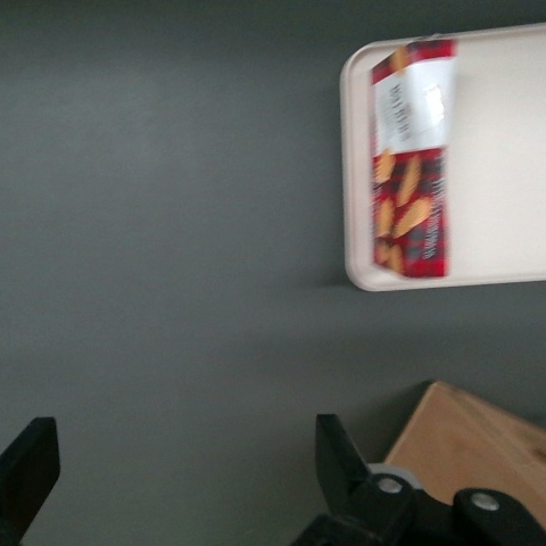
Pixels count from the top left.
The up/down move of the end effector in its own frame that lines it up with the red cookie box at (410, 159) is 121mm up.
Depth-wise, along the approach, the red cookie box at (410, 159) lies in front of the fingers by 268mm.
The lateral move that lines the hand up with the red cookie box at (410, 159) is 194mm right.
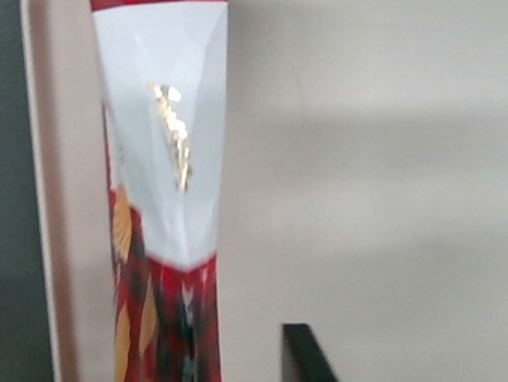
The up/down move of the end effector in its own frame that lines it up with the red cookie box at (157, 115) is 63mm up.
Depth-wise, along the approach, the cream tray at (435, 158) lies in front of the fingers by 115mm.
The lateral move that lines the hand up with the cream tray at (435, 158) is 137mm right.
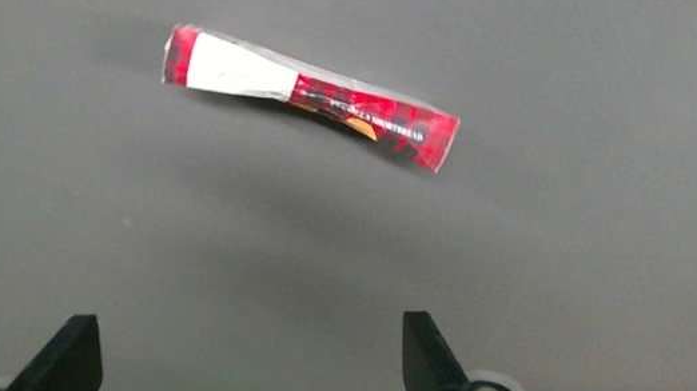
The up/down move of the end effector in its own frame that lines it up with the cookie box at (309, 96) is 58mm up.
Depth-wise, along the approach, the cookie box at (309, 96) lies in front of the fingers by 203mm.
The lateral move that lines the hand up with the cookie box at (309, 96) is 29mm right.
